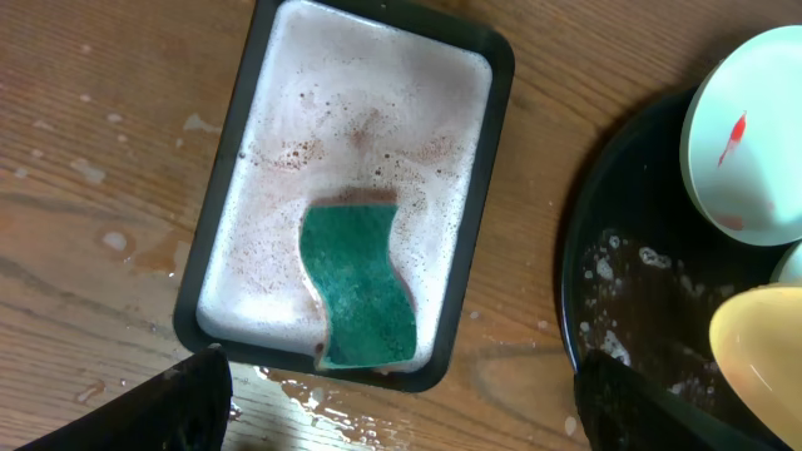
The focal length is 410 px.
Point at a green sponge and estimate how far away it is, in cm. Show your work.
Location: (346, 229)
Opposite edges: (344, 205), (370, 366)
Apparent size = √((370 − 344)² + (366 − 205)²) = 163 px
Actual size ≈ 11.3 cm
Depth = focal length × actual size / apparent size = 410 × 11.3 / 163 = 28.4 cm
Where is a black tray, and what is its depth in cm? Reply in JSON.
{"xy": [633, 207], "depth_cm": 35.2}
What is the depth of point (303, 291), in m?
0.298
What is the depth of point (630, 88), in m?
0.360
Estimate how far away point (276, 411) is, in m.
0.302
